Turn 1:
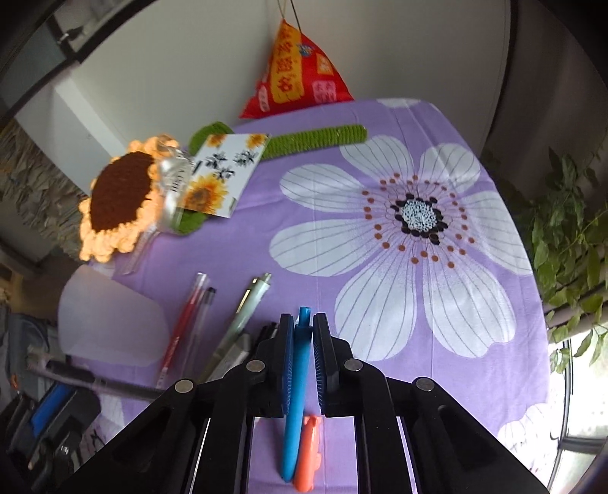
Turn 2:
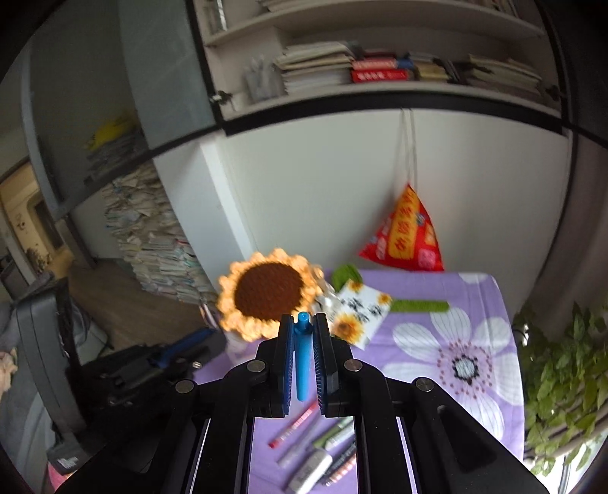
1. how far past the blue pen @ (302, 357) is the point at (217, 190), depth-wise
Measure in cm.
50.8
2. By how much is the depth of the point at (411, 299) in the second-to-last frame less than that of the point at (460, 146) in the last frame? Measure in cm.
26.0
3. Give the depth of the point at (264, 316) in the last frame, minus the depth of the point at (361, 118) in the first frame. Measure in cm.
12.3
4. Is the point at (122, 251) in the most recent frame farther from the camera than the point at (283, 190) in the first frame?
yes
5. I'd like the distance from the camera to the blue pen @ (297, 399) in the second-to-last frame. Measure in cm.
11.9
